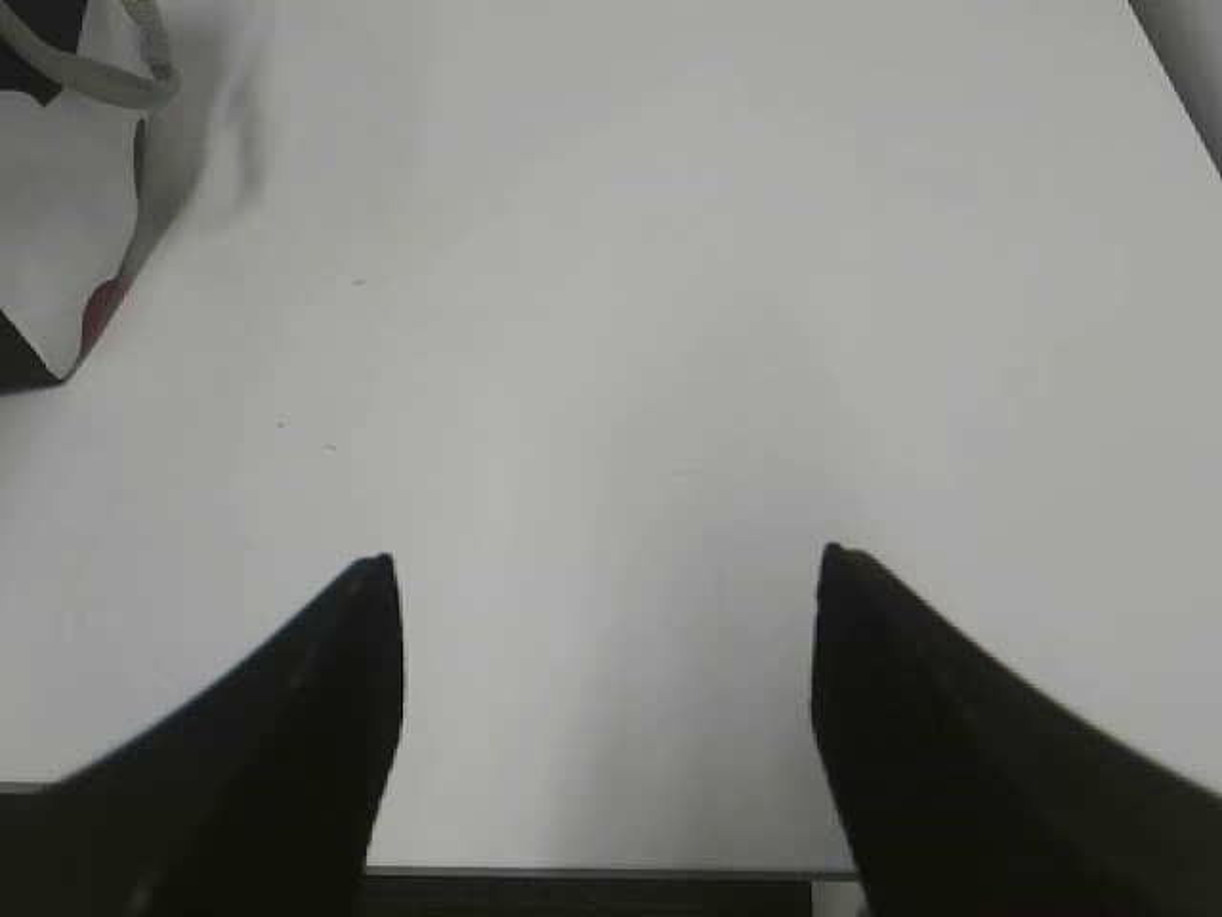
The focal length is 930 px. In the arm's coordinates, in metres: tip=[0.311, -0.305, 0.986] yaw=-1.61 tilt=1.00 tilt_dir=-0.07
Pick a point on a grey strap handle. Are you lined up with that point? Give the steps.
Grey strap handle: pixel (100, 81)
Going straight down, the gripper lands at: (568, 871)
Error right in the image ≈ -0.196 m
Error up in the image ≈ 0.291 m
Image right, in the arm's axes = (cos(yaw), sin(yaw)) = (cos(-1.61), sin(-1.61)) = (-0.039, -0.999)
Image up, in the arm's axes = (-sin(yaw), cos(yaw)) = (0.999, -0.039)
Move = error right * image right + error up * image up = -0.196 * (-0.039, -0.999) + 0.291 * (0.999, -0.039) = (0.298, 0.184) m
Target = tip + move = (0.311, -0.305) + (0.298, 0.184) = (0.609, -0.121) m
Distance to move = sqrt(0.298^2 + 0.184^2) = 0.350 m
Lined up (within 0.02 m)? 0.350 >= 0.02, so no
